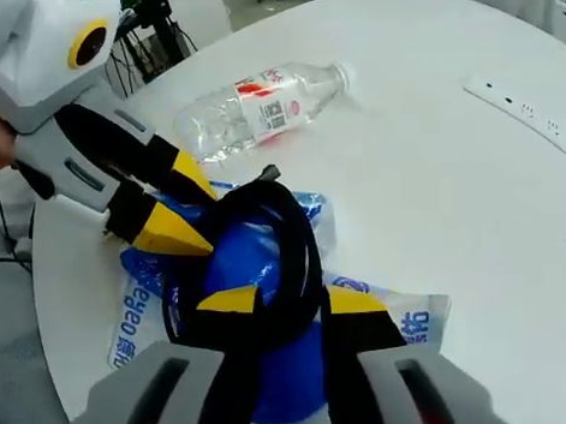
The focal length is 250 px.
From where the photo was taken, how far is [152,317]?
0.152 metres

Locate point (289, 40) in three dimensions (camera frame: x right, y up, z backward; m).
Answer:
(0.010, 0.283, -0.351)

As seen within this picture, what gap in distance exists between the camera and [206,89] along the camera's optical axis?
1.033 ft

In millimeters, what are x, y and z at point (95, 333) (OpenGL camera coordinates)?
(-165, -118, -162)

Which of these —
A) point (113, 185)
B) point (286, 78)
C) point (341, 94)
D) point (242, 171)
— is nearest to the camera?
point (113, 185)

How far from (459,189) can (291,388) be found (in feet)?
0.588

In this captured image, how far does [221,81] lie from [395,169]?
26.9 cm

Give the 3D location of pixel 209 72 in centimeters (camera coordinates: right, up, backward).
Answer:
(-11.7, 21.5, -34.3)

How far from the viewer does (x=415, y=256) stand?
0.488ft

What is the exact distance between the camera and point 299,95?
193 mm

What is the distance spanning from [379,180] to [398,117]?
3.16 inches

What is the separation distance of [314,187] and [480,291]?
0.146 meters

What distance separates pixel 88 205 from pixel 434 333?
0.185 meters

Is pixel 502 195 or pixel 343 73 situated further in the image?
pixel 343 73

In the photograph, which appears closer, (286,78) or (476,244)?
(476,244)

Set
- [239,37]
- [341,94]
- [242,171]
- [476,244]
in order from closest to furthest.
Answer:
1. [476,244]
2. [242,171]
3. [341,94]
4. [239,37]

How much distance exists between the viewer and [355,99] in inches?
9.34

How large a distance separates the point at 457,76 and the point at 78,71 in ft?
1.211

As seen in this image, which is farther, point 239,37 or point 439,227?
point 239,37

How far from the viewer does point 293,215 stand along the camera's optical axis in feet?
0.441

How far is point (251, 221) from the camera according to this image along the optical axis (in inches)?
6.47

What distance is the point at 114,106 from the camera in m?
0.129

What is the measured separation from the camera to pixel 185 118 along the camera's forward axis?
0.659 feet
